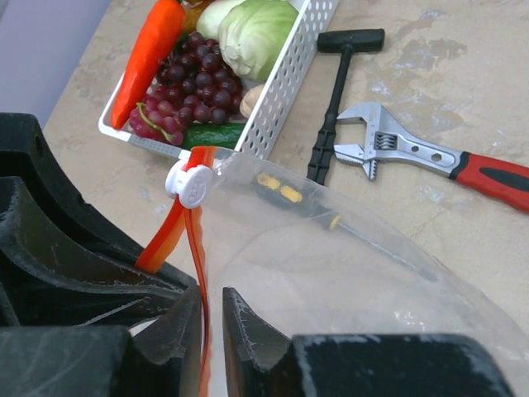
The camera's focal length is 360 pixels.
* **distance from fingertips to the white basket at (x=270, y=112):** 11.1 in
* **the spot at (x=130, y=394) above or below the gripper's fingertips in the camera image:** below
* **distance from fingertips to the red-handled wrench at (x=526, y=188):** 11.9 in
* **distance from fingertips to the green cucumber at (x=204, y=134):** 11.8 in
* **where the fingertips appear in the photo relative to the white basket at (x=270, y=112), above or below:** below
